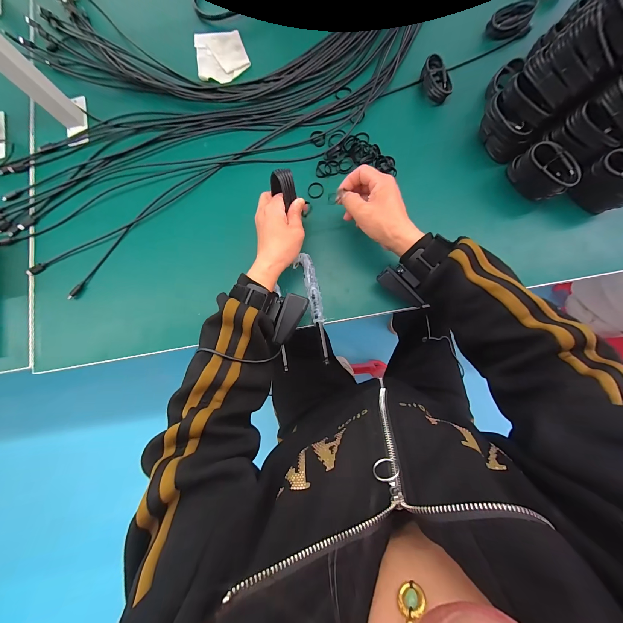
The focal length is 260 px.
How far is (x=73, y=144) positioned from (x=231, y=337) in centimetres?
50.6

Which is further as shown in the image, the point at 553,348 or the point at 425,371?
the point at 425,371

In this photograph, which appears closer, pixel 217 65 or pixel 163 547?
pixel 163 547

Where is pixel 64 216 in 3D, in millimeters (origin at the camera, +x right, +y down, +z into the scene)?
(-429, -165, 461)

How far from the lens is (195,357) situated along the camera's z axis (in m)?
0.317

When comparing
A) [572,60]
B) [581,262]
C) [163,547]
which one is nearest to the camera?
[163,547]

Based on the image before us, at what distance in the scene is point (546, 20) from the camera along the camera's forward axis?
0.460 meters

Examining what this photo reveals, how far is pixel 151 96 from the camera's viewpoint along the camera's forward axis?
0.476 m

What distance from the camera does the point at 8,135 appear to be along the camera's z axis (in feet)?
1.619

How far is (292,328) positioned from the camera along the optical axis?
35.2 cm

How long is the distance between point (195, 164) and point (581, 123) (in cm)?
56.0

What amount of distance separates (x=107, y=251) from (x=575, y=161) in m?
0.705

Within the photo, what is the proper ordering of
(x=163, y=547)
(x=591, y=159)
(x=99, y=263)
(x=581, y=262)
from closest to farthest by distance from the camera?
(x=163, y=547) < (x=591, y=159) < (x=581, y=262) < (x=99, y=263)

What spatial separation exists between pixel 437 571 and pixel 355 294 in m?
0.316

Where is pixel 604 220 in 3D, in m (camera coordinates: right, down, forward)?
(0.462, -0.144, 0.417)

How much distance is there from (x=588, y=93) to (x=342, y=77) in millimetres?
347

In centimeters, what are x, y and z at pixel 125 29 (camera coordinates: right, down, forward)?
(-36.5, -55.3, 51.8)

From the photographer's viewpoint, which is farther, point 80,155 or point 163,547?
point 80,155

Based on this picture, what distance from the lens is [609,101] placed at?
31.8 cm

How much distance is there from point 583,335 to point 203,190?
540mm

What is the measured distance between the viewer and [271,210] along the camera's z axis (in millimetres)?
345

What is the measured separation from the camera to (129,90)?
1.597 ft

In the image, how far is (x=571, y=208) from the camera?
1.327 ft
